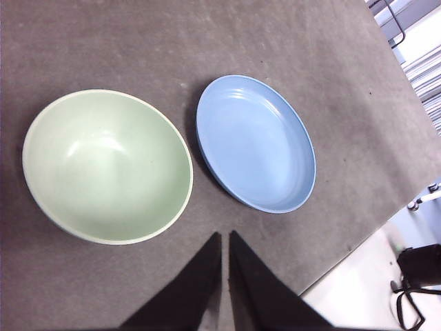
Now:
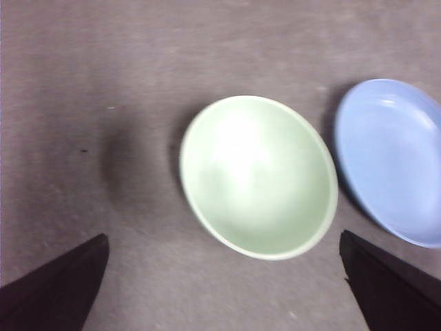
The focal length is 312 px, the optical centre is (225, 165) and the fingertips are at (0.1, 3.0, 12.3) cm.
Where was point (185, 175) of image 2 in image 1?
[29, 176]
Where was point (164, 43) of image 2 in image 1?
[5, 39]
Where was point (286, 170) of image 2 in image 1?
[150, 161]
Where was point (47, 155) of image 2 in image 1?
out of view
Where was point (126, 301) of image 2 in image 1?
out of view
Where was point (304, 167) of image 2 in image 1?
[166, 156]
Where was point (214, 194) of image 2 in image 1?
[71, 192]
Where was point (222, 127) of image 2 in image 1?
[75, 123]
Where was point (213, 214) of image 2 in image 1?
[71, 211]
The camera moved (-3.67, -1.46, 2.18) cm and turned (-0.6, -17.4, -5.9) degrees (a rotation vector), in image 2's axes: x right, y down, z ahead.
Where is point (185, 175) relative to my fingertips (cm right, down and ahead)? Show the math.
Same point in image 1: (29, 176)
Lens distortion: small
Corrected for the turn = (29, 176) rotated by (0.6, 17.4, 5.9) degrees = (143, 158)
Parallax in x = 143 - 185 = -42 px
Pixels from centre = 143 - 225 = -82 px
Depth = (focal length * move right - pixels from centre * move ahead) / parallax = (312 * (-3.67) - (-82) * 2.18) / (-42) = (-1145.04 - (-178.76)) / (-42) = -966.28 / (-42) = 23.0 cm
Right of the camera = (x - centre x) * depth / focal length = (185 - 225) * 23.0 / 312 = -2.9 cm
Down from the camera = (y - centre y) * depth / focal length = (175 - 165) * 23.0 / 312 = 0.7 cm
Offset = (right, down, depth) - fingertips = (-2.9, 0.7, 23.0) - (0.1, 3.0, 12.3) = (-3.0, -2.3, 10.7) cm
Between the fingers? no
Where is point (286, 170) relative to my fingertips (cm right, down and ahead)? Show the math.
Same point in image 1: (150, 161)
Lens distortion: small
Corrected for the turn = (150, 161) rotated by (0.6, 17.4, 5.9) degrees = (247, 155)
Parallax in x = 247 - 286 = -39 px
Pixels from centre = 247 - 225 = 22 px
Depth = (focal length * move right - pixels from centre * move ahead) / parallax = (312 * (-3.67) - 22 * 2.18) / (-39) = (-1145.04 - 47.96) / (-39) = -1193 / (-39) = 30.6 cm
Right of the camera = (x - centre x) * depth / focal length = (286 - 225) * 30.6 / 312 = 6.0 cm
Down from the camera = (y - centre y) * depth / focal length = (170 - 165) * 30.6 / 312 = 0.5 cm
Offset = (right, down, depth) - fingertips = (6.0, 0.5, 30.6) - (0.1, 3.0, 12.3) = (5.9, -2.5, 18.3) cm
Between the fingers? no
